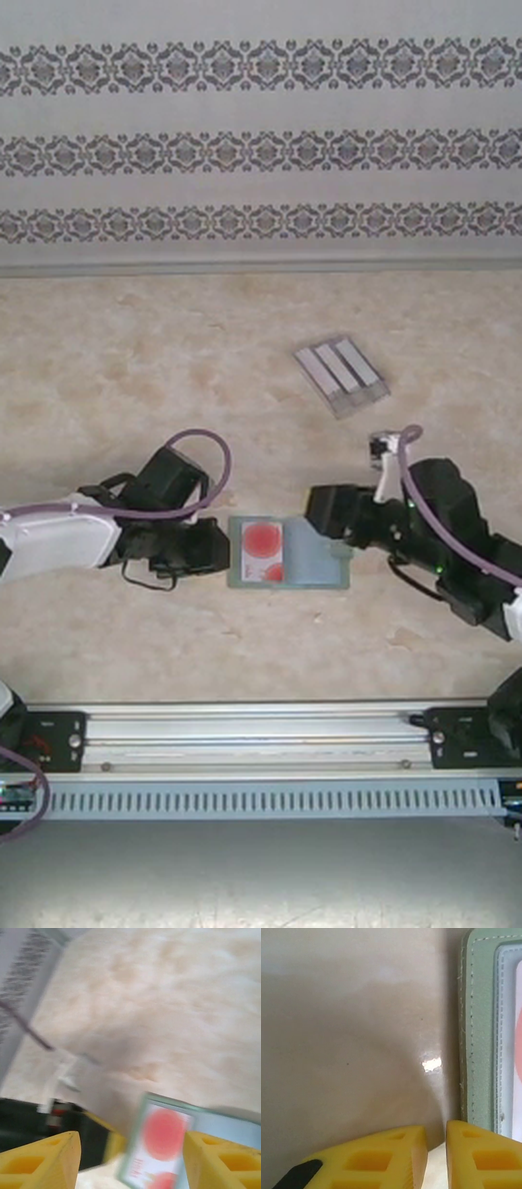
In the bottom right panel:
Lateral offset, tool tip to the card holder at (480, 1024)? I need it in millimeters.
right by 14 mm

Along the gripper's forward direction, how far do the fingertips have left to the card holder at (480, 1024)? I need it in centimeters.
0.7 cm

